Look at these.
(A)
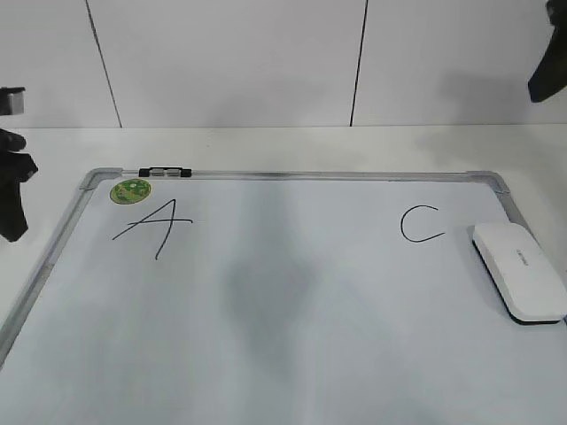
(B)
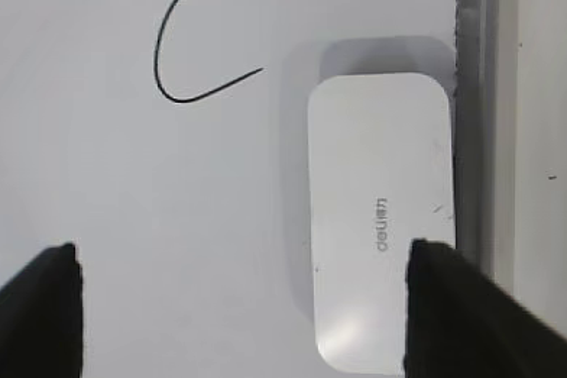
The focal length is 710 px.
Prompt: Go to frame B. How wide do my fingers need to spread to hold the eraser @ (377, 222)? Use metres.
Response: 0.065 meters

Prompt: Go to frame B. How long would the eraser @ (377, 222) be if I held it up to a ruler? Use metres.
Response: 0.139 meters

